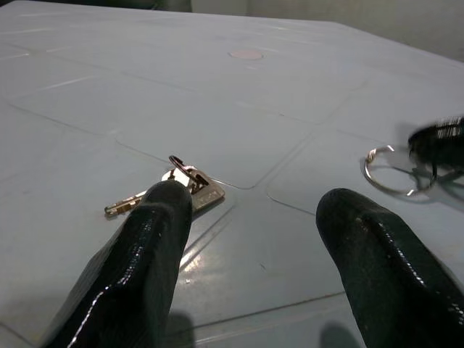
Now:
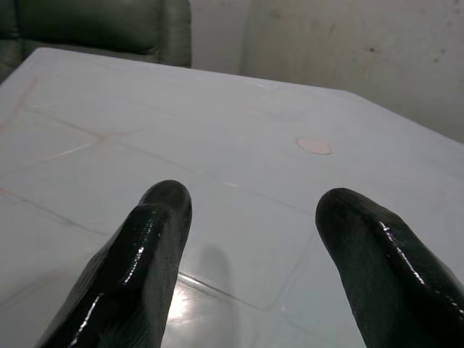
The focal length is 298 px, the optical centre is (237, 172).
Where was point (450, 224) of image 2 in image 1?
[348, 103]
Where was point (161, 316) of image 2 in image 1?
on the gripper
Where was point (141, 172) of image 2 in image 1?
[48, 71]
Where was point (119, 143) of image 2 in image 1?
[41, 55]
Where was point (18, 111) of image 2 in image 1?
out of view
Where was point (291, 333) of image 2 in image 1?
[106, 153]
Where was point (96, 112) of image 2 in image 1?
[34, 38]
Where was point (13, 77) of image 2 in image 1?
out of view
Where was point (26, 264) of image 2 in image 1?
out of view
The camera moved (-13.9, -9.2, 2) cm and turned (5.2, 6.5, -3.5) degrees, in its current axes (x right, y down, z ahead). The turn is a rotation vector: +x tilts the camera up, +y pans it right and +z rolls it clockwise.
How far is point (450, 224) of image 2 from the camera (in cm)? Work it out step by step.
In image 1: (348, 103)
Lens distortion: small
With the camera's turn undone = (348, 103) rotated by (-5.2, -6.5, 3.5) degrees = (312, 138)
Disparity in x = 312 - 450 = -138 px
Pixels from centre = 312 - 237 = 75 px
Depth = (focal length · move right - pixels from centre · move ahead) / disparity = (298 · (-13.9) - 75 · 2) / (-138) = (-4142.2 - 150) / (-138) = -4292.2 / (-138) = 31.1 cm
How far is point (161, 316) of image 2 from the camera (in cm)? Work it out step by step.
In image 1: it moves with the camera, so can't triangulate
Depth ≈ 7.1 cm
